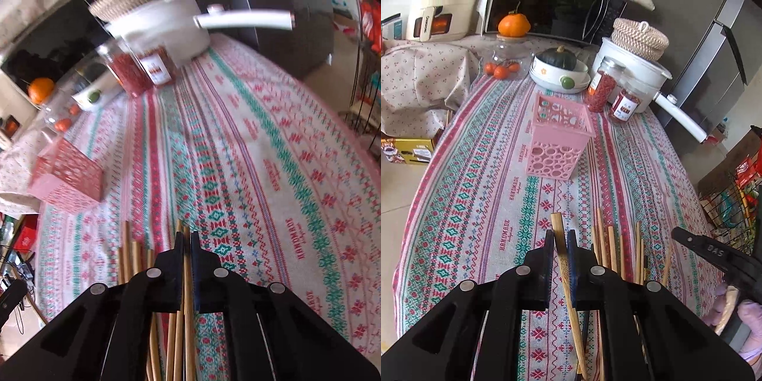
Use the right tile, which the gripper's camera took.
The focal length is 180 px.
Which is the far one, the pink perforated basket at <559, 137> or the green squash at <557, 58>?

The green squash.

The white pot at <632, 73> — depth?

Approx. 39.5cm.

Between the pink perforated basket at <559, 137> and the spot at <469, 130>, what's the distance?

Approx. 19.3cm.

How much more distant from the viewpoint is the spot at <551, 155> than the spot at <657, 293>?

Approx. 18.0cm.

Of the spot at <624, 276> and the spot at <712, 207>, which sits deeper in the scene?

The spot at <712, 207>.

